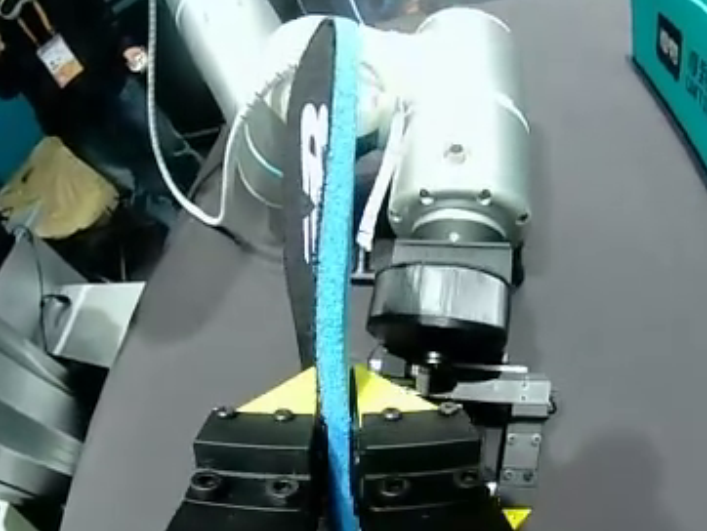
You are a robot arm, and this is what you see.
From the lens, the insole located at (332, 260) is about 10 centimetres away.
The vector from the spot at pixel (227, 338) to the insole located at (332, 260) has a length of 30 centimetres.
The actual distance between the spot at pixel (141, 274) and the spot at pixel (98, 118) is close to 88 centimetres.
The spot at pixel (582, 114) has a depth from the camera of 37 centimetres.
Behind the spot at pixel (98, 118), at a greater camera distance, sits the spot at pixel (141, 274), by 65 centimetres.
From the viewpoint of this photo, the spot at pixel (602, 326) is 26 centimetres away.
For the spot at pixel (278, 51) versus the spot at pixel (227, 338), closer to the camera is the spot at pixel (278, 51).
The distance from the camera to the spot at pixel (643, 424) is 21 centimetres.
